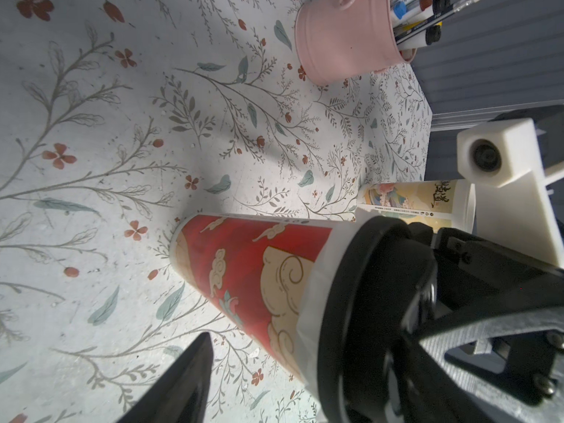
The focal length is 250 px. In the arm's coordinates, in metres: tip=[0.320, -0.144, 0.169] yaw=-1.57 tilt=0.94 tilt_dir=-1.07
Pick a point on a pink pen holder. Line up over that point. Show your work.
Pink pen holder: at (345, 43)
Where the gripper would land: (299, 342)
Offset right in the image ≈ 0.173 m
Offset up in the image ≈ 0.198 m
Image right, in the arm's axes = (cos(yaw), sin(yaw)) = (cos(-1.57), sin(-1.57)) = (0.001, -1.000)
Image up, in the arm's axes = (-sin(yaw), cos(yaw)) = (1.000, 0.001)
Move = offset right × image right + offset up × image up = 0.173 × (0.001, -1.000) + 0.198 × (1.000, 0.001) = (0.198, -0.173) m
Target = tip + move = (0.320, -0.144) + (0.198, -0.173) = (0.518, -0.317) m
Distance to move = √(0.198² + (-0.173)²) = 0.263 m
Lined up to begin with (within 0.02 m)? 0.263 ≥ 0.02, so no
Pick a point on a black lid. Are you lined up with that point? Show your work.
Black lid: at (433, 33)
Where the gripper would land: (299, 342)
Offset right in the image ≈ 0.194 m
Offset up in the image ≈ 0.189 m
Image right, in the arm's axes = (cos(yaw), sin(yaw)) = (cos(-1.57), sin(-1.57)) = (0.001, -1.000)
Image up, in the arm's axes = (-sin(yaw), cos(yaw)) = (1.000, 0.001)
Move = offset right × image right + offset up × image up = 0.194 × (0.001, -1.000) + 0.189 × (1.000, 0.001) = (0.189, -0.194) m
Target = tip + move = (0.320, -0.144) + (0.189, -0.194) = (0.509, -0.338) m
Distance to move = √(0.189² + (-0.194)²) = 0.271 m
Lined up (within 0.02 m)? 0.271 ≥ 0.02, so no
